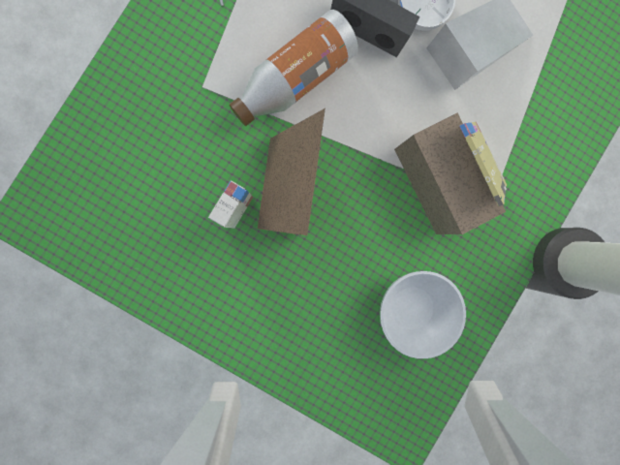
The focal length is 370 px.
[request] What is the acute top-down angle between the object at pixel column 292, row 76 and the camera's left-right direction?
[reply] 39°
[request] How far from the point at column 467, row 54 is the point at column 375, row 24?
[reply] 108mm
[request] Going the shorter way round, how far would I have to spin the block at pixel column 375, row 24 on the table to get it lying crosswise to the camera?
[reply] 26°
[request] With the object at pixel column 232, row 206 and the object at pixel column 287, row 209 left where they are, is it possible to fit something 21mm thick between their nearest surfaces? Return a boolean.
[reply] False
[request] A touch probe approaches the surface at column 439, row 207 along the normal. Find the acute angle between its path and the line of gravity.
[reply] 90°
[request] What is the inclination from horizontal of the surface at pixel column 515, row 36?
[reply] 24°
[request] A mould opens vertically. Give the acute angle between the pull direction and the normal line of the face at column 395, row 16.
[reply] 0°
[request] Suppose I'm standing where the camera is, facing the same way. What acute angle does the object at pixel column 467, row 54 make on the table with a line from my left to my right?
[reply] 35°
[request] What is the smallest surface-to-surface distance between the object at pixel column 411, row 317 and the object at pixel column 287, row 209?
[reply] 117mm
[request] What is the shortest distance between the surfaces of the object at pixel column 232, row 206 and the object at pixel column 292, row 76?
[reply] 69mm
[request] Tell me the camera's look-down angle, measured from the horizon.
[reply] 86°
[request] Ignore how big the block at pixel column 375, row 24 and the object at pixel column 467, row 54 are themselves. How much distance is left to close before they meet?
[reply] 28mm
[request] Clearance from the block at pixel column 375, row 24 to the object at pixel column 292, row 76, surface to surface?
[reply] 9mm
